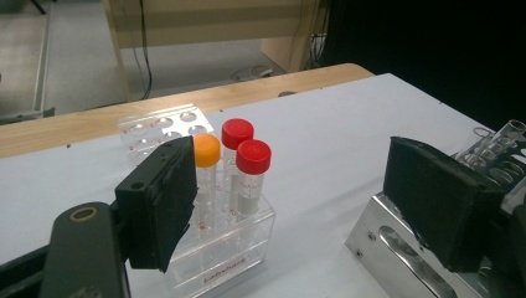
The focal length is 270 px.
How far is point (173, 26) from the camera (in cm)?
137.7
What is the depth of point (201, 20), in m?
1.425
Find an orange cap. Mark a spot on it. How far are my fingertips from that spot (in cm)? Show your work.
Where the fingertips would meet: pixel (286, 153), depth ~ 11.2 cm
Orange cap: pixel (207, 145), depth ~ 16.5 cm
Ahead = object depth - fingertip depth = 16.5 - 11.2 = 5.3 cm
Right of the fingertips ~ -4.4 cm
Down from the fingertips ~ -0.4 cm
Total distance = sqrt(ahead**2 + right**2 + down**2) = sqrt(5.3**2 + (-4.4)**2 + (-0.4)**2) = 6.9 cm
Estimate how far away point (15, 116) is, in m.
1.392
